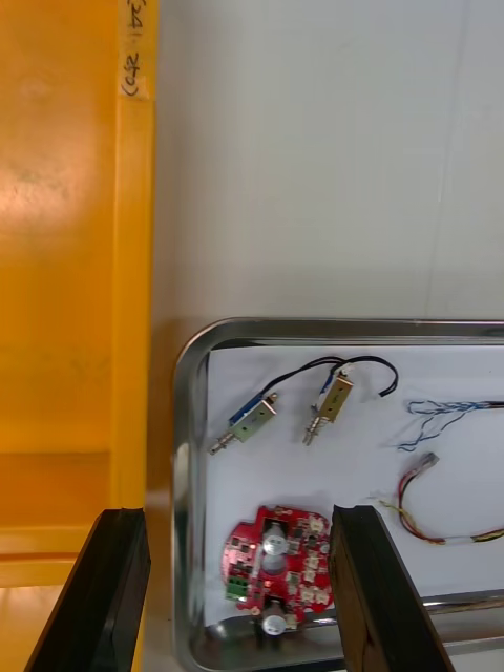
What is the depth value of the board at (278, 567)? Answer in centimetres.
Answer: about 29.5 cm
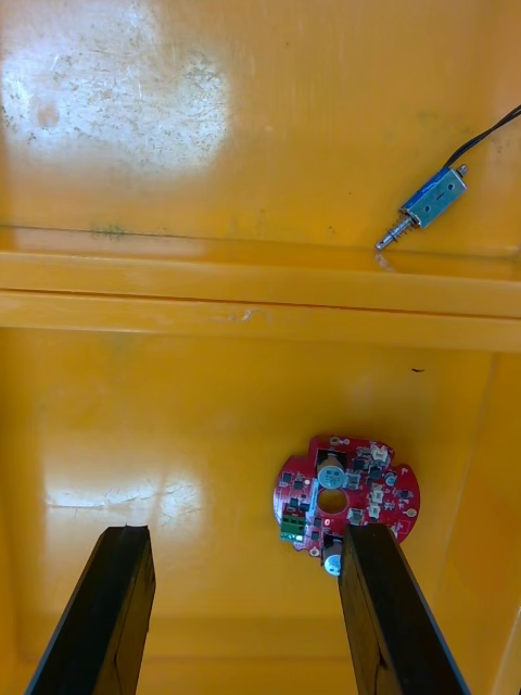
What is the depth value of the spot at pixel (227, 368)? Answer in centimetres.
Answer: about 24.8 cm
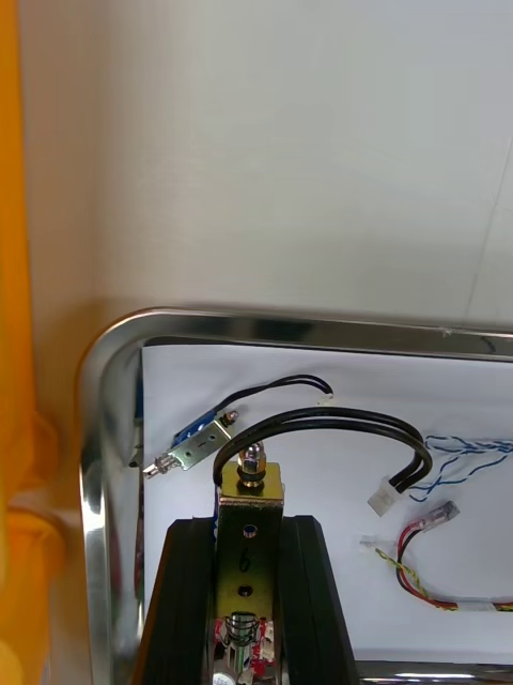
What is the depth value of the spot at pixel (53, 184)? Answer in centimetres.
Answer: about 17.5 cm
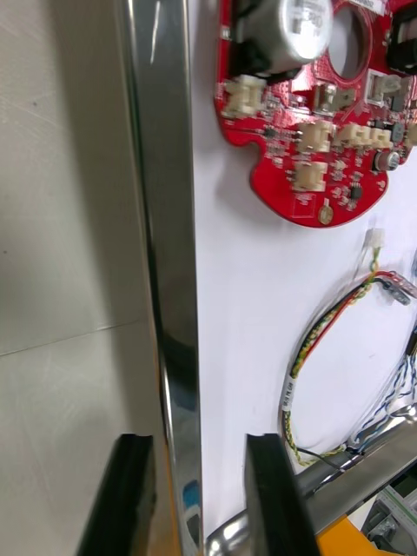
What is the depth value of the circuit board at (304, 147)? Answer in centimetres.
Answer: about 10.1 cm
